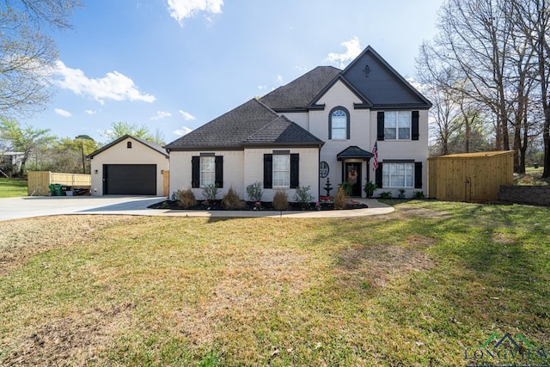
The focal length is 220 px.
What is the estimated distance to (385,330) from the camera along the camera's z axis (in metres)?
2.50

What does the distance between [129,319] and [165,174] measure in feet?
56.7

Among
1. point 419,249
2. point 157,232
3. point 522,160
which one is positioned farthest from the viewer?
point 522,160

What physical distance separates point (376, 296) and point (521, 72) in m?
19.4

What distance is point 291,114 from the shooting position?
15.3 metres

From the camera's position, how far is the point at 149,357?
2164 mm

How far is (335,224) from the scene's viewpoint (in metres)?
7.17

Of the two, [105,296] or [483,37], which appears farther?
[483,37]

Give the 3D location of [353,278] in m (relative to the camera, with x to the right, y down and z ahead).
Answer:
(1.29, 1.56, 3.67)

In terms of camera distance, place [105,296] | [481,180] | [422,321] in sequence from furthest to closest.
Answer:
[481,180], [105,296], [422,321]

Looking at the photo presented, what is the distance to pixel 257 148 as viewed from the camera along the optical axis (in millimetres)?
11508

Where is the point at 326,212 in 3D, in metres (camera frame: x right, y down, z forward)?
(2.14, 1.20, 9.24)

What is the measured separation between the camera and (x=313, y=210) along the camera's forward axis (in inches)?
391

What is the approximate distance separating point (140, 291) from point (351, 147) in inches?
533

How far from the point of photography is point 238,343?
2324 mm

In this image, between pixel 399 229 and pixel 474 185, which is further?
pixel 474 185

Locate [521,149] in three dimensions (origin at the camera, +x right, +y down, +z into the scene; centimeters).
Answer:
(2037, -277, 1855)

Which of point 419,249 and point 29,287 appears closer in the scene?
point 29,287

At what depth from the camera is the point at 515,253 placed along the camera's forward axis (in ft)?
15.1

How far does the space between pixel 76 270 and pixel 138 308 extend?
7.12 feet

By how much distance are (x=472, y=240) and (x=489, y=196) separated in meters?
9.78

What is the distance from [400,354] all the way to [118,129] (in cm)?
4604

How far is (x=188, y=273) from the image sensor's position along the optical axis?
3.86 meters
